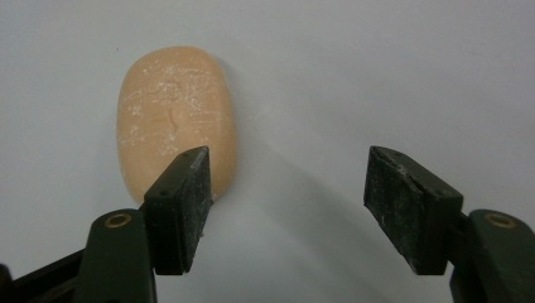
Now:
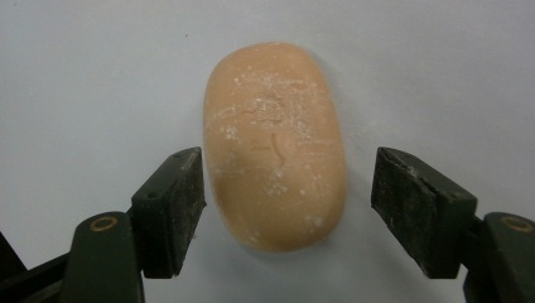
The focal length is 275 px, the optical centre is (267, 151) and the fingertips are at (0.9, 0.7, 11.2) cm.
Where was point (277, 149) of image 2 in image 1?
[172, 119]
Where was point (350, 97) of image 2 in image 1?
[248, 90]
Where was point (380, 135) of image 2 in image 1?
[273, 118]
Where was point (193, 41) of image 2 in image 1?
[123, 53]
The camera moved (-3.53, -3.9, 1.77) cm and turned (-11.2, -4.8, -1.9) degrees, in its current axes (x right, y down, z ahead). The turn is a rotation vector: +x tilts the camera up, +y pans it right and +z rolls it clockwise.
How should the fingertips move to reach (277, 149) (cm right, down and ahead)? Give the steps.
In image 1: (172, 119)
Lens distortion: small
Without the rotation = (172, 119) rotated by (11.2, 4.8, 1.9) degrees = (196, 61)
Disparity in y = 61 − 149 = -88 px
Pixels from centre = 61 − 151 = -90 px
Depth = (focal length × move down − pixels from centre × move ahead) ÷ disparity = (275 × (-3.9) − (-90) × 1.77) ÷ (-88) = (-1072.5 − (-159.3)) ÷ (-88) = -913.2 ÷ (-88) = 10.4 cm
Right of the camera = (x − centre x) × depth ÷ focal length = (277 − 267) × 10.4 ÷ 275 = 0.4 cm
Down from the camera = (y − centre y) × depth ÷ focal length = (149 − 151) × 10.4 ÷ 275 = -0.1 cm
From the fingertips = (right, down, depth) − fingertips = (0.4, -0.1, 10.4) − (0.9, 0.7, 11.2) = (-0.5, -0.8, -0.8) cm
Is that point where the fingertips would close? yes
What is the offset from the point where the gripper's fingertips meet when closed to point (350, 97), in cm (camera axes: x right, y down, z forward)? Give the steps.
In image 1: (248, 90)
Lens distortion: small
Without the rotation = (248, 90) rotated by (11.2, 4.8, 1.9) degrees = (274, 30)
Disparity in x = 274 − 350 = -76 px
Pixels from centre = 274 − 267 = 7 px
Depth = (focal length × move right − pixels from centre × move ahead) ÷ disparity = (275 × (-3.53) − 7 × 1.77) ÷ (-76) = (-970.75 − 12.39) ÷ (-76) = -983.14 ÷ (-76) = 12.9 cm
Right of the camera = (x − centre x) × depth ÷ focal length = (350 − 267) × 12.9 ÷ 275 = 3.9 cm
Down from the camera = (y − centre y) × depth ÷ focal length = (97 − 151) × 12.9 ÷ 275 = -2.5 cm
From the fingertips = (right, down, depth) − fingertips = (3.9, -2.5, 12.9) − (0.9, 0.7, 11.2) = (3.0, -3.2, 1.7) cm
Is that point where the fingertips would close? no
